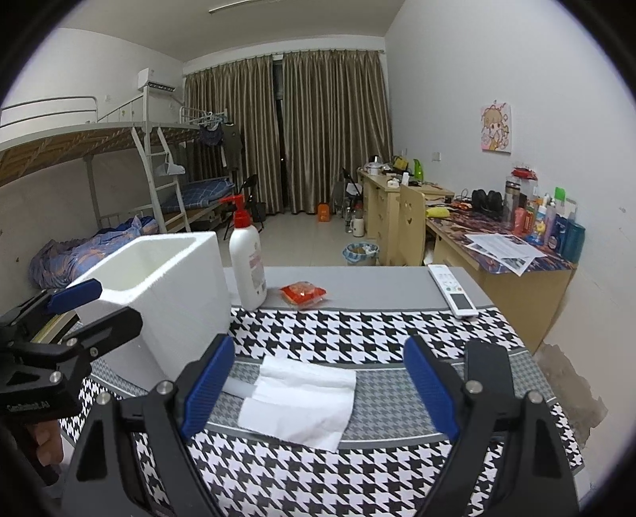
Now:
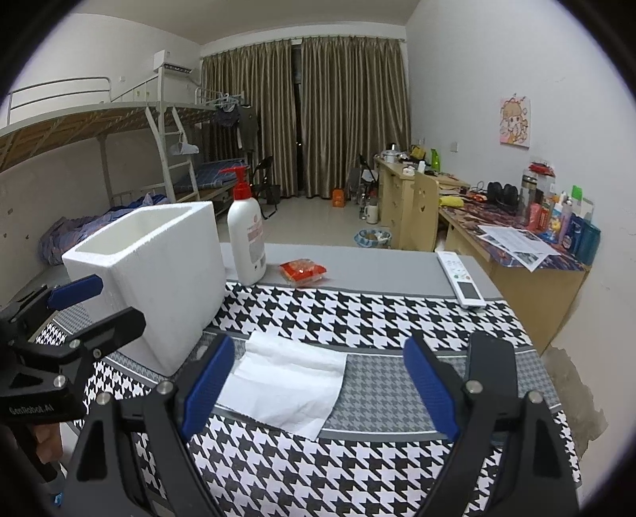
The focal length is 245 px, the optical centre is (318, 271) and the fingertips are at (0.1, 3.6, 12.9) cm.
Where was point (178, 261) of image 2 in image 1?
[188, 293]
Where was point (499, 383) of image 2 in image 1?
[496, 383]
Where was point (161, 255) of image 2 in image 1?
[172, 289]
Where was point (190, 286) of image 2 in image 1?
[200, 316]
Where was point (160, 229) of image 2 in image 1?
[170, 263]
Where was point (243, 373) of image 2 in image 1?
[261, 396]
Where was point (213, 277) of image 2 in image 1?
[220, 306]
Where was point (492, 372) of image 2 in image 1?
[489, 375]
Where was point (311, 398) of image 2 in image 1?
[328, 414]
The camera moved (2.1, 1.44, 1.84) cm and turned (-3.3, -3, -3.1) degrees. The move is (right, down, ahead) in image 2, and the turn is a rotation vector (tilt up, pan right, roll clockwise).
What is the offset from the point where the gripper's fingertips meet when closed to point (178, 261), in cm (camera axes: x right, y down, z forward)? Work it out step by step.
In image 1: (188, 293)
Lens distortion: too large to triangulate
Estimated depth ≈ 24.3 cm
Right of the camera ≈ -15.7 cm
Down from the camera ≈ -1.1 cm
From the fingertips = (right, down, depth) - fingertips = (-15.7, -1.1, 24.3) - (0.1, 3.6, 12.9) = (-15.8, -4.7, 11.4) cm
Would the fingertips close on that exact spot? no
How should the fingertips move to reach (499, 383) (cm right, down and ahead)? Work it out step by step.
In image 1: (496, 383)
Lens distortion: too large to triangulate
Estimated depth ≈ 20.4 cm
Right of the camera ≈ 21.1 cm
Down from the camera ≈ 13.1 cm
From the fingertips = (right, down, depth) - fingertips = (21.1, 13.1, 20.4) - (0.1, 3.6, 12.9) = (21.0, 9.5, 7.5) cm
Would the fingertips close on that exact spot? no
